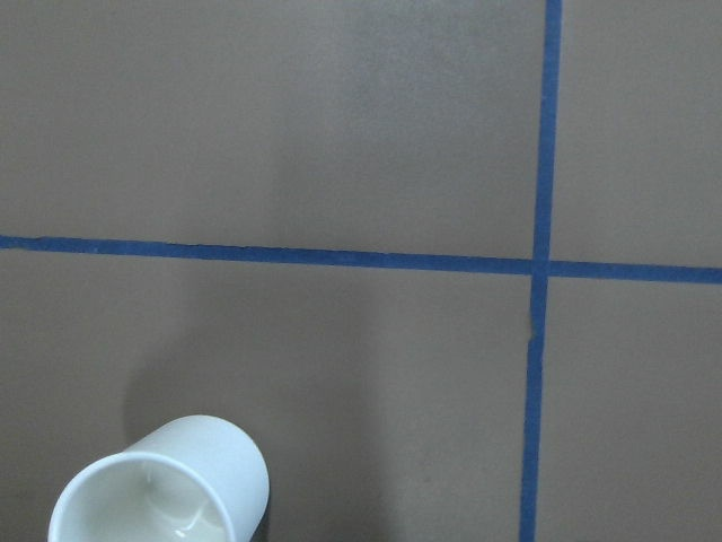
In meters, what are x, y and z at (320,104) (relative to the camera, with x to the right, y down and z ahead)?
(-0.027, -0.105, 0.334)

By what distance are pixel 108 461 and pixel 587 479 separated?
0.905 feet

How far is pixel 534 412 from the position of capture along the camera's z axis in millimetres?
326

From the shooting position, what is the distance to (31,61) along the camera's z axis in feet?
1.142

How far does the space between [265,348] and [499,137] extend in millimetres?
200

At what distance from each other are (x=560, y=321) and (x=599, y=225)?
0.064m

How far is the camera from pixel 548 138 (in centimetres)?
32.3

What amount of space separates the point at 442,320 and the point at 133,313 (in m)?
0.203

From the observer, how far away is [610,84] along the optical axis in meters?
0.320

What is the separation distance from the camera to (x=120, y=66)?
344 mm

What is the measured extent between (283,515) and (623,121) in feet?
1.079

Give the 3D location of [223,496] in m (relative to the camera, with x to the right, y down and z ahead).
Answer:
(-0.070, 0.114, 0.262)

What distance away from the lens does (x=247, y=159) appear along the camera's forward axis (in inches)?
13.31

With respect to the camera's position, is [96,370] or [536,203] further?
[96,370]

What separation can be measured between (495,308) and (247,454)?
0.176m

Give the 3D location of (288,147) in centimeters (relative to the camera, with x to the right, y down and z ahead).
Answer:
(-4.8, -7.8, 33.6)

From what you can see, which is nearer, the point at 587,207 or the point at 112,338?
the point at 587,207

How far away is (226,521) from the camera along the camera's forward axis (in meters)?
0.257

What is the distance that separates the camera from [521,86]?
32.3 cm

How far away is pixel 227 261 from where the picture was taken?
0.340 metres
